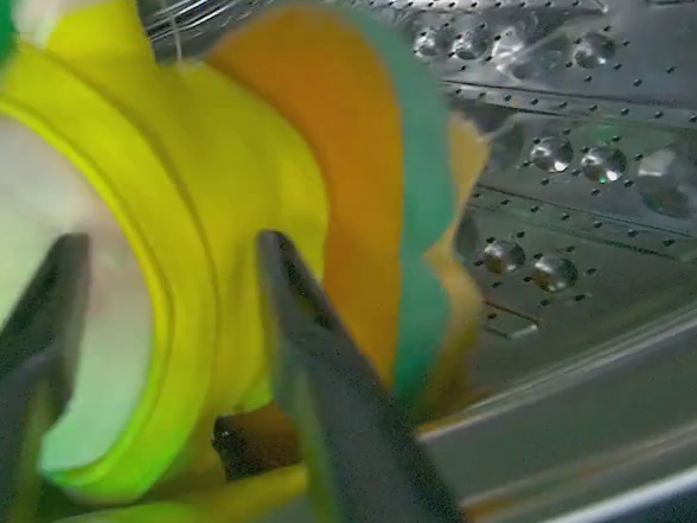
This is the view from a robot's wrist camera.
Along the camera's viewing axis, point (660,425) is 4 in out.
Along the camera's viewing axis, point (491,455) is 4 in out.
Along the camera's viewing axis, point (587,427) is 5 in out.
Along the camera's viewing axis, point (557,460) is 4 in out.
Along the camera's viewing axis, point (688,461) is 4 in out.
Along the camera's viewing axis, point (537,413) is 5 in out.
